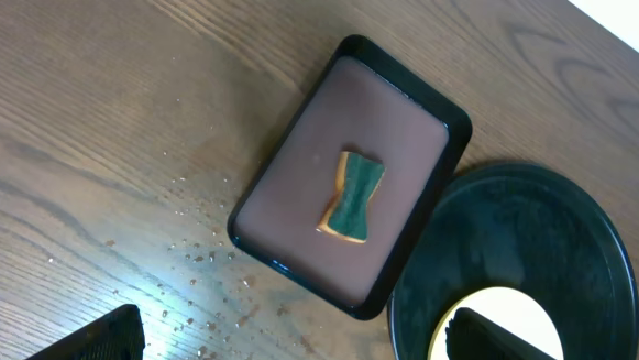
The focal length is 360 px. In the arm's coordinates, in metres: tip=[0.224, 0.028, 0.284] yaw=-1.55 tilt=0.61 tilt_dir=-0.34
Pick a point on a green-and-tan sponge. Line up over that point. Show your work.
Green-and-tan sponge: pixel (357, 176)
Where the gripper would land: (227, 260)
Gap right in the picture ≈ 0.137 m
Gap up in the picture ≈ 0.093 m
Picture right, in the arm's axes = (cos(yaw), sin(yaw)) = (cos(-1.55), sin(-1.55)) = (0.021, -1.000)
Picture up, in the arm's axes = (-sin(yaw), cos(yaw)) = (1.000, 0.021)
Move = gap right × picture right + gap up × picture up = 0.137 × (0.021, -1.000) + 0.093 × (1.000, 0.021) = (0.096, -0.135) m
New position = tip + move = (0.224, 0.028) + (0.096, -0.135) = (0.320, -0.107) m
Distance to move = √(0.096² + (-0.135)²) = 0.166 m
Lined up to begin with (within 0.02 m)? 0.166 ≥ 0.02, so no
